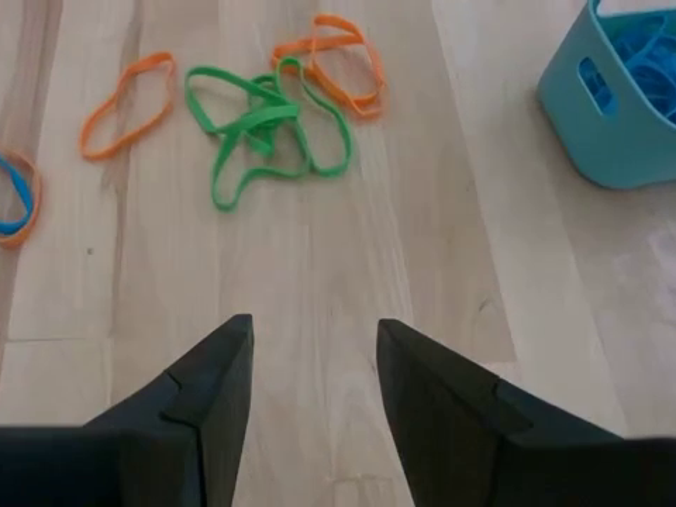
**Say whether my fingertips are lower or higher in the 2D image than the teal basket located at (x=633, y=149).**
lower

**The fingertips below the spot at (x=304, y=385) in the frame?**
no

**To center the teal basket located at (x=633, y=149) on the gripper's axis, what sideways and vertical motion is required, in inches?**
right 6.5 inches; up 1.0 inches

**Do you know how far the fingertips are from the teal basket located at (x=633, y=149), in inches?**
8.3 inches

